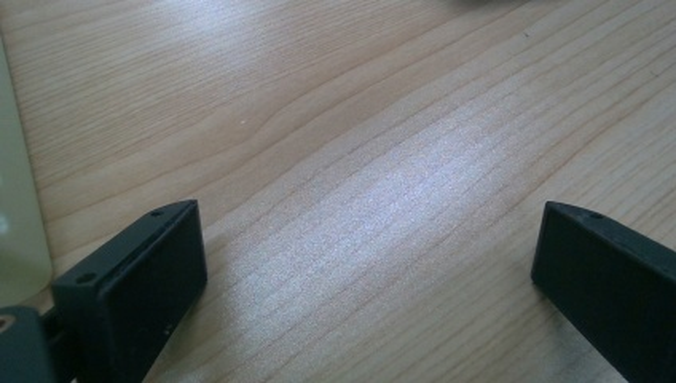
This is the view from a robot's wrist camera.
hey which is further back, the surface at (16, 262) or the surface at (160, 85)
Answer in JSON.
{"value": "surface at (160, 85)"}
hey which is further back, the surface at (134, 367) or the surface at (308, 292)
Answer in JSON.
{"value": "surface at (308, 292)"}
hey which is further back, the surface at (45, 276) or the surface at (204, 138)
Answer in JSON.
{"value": "surface at (204, 138)"}
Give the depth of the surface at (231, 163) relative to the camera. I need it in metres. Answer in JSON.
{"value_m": 0.114}
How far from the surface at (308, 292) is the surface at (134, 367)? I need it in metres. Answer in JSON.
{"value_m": 0.044}
